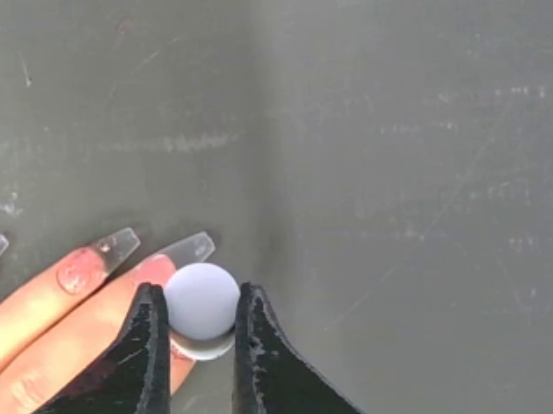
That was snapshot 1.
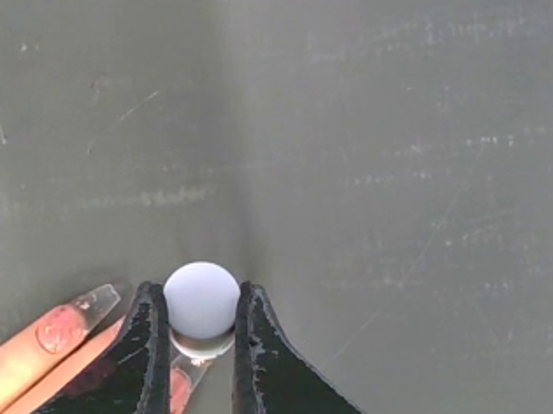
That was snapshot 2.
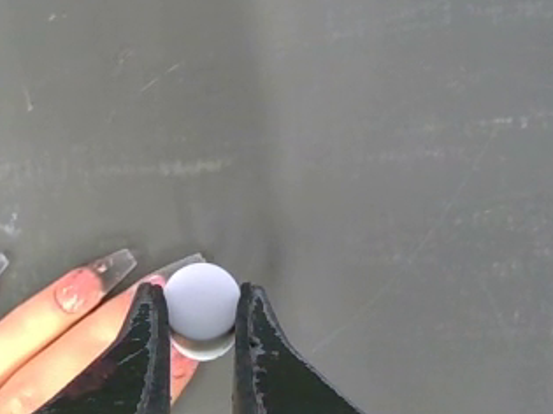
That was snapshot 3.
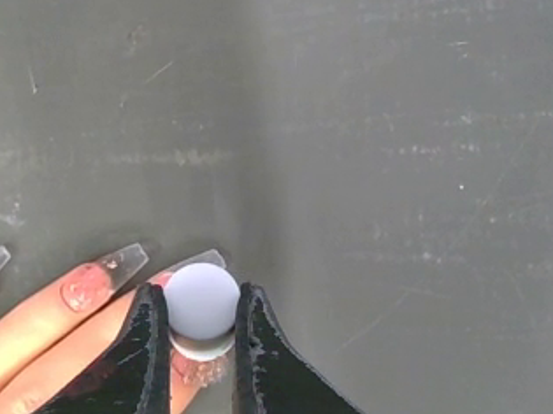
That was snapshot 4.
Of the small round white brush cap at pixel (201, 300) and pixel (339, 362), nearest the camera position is the small round white brush cap at pixel (201, 300).
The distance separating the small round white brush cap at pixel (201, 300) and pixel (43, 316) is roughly 6.1 centimetres.
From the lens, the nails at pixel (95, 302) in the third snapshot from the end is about 17.9 centimetres away.
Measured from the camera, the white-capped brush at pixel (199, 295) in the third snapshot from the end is 12.9 centimetres away.
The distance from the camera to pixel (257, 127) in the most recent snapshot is 17.0 centimetres.
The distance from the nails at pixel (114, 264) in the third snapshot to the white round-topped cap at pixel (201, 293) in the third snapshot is 6.4 centimetres.
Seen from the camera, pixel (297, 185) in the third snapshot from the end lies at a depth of 17.7 centimetres.
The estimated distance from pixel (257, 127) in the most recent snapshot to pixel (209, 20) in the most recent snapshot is 2.8 centimetres.
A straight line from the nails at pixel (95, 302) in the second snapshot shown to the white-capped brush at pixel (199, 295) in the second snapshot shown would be 6.0 centimetres long.
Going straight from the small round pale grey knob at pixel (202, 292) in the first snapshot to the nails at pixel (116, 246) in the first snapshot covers 5.8 centimetres.
